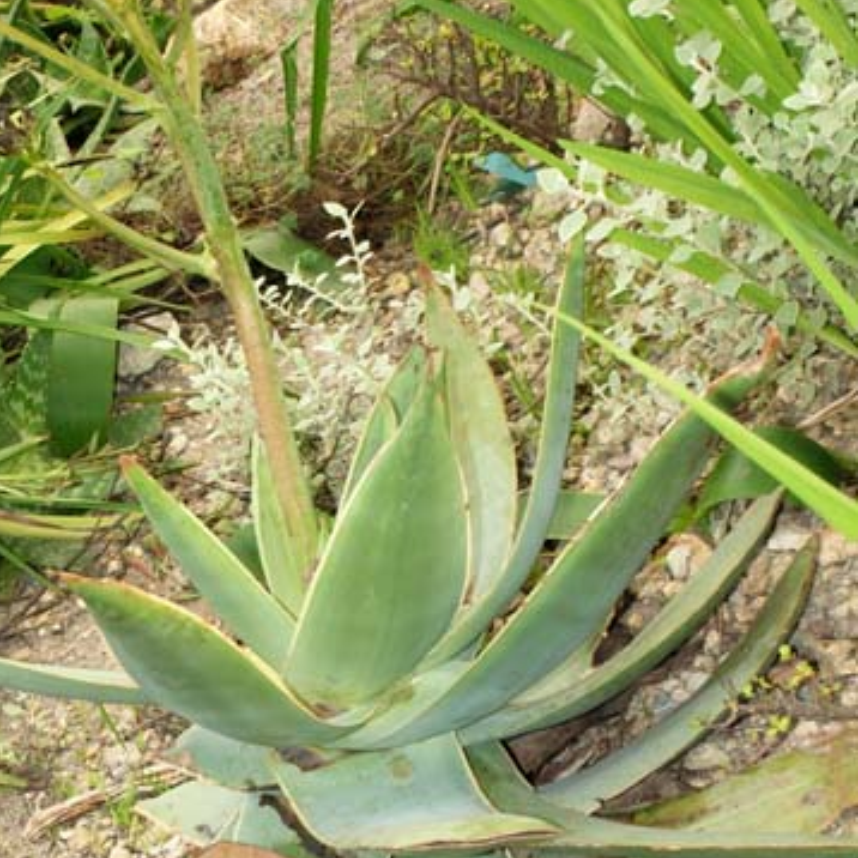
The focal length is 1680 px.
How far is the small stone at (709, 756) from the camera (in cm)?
168.0
